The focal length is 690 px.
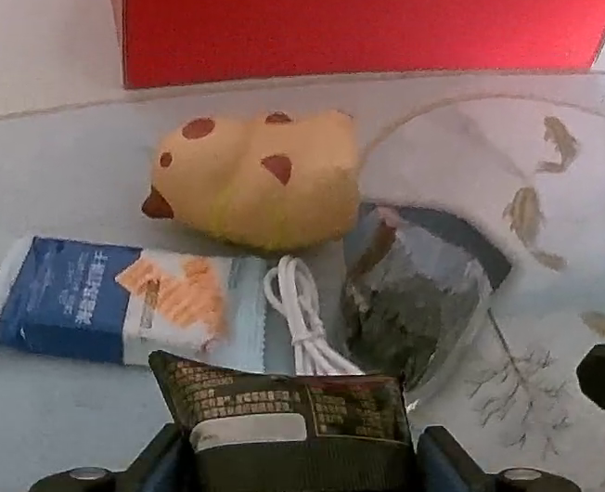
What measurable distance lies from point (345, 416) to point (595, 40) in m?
0.332

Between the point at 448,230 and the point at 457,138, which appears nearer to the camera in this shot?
the point at 448,230

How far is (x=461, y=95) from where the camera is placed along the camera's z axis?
0.353 meters

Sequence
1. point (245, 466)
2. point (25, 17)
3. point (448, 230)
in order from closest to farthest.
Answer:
point (245, 466), point (448, 230), point (25, 17)

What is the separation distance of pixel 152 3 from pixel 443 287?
0.173m

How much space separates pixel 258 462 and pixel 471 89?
0.283 meters

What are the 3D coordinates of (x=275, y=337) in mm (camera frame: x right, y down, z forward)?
(-9, 31, 232)

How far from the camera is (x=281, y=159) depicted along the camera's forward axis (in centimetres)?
22.9

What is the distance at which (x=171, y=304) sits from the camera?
22.1 centimetres

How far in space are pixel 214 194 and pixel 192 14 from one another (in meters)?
0.109

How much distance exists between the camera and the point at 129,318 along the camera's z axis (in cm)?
21.5

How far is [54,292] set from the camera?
21.7 cm

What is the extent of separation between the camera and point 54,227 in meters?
0.255

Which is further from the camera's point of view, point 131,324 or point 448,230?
point 448,230

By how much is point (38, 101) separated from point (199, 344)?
0.163 m

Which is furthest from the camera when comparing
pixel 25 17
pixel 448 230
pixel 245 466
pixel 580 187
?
pixel 25 17

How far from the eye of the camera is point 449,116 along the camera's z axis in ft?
1.110

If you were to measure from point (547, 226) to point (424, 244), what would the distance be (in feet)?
0.288

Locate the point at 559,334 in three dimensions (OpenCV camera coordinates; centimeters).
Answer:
(9.9, 3.4, 25.4)

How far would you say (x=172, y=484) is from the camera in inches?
4.57

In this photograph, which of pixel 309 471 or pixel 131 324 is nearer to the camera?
pixel 309 471

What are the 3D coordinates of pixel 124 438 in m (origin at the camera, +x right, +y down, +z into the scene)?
(-0.055, 0.059, 0.203)

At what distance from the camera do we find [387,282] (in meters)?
0.221
